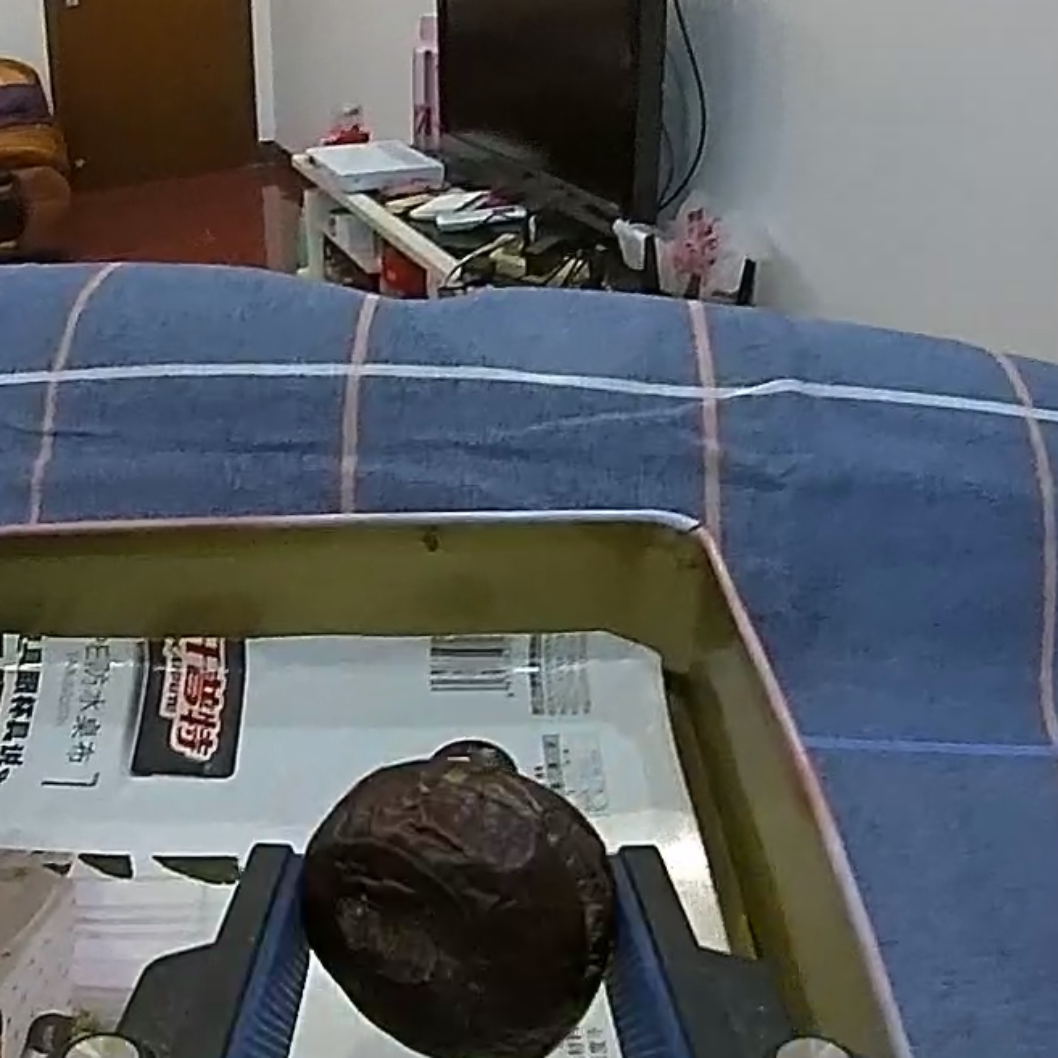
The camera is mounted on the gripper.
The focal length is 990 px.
Which is farther from the spot the photo was taken from, the dark wrinkled fruit at pixel (456, 891) or the blue cloth at pixel (984, 564)? Format: JSON Answer: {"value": "blue cloth"}
What would you say the width of the dark wrinkled fruit at pixel (456, 891) is (millimetres)? Format: JSON Answer: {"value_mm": 36}
I'd like to know the distance between the blue cloth at pixel (984, 564) and the dark wrinkled fruit at pixel (456, 891). (Unit: millimetres) Format: JSON Answer: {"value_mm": 183}
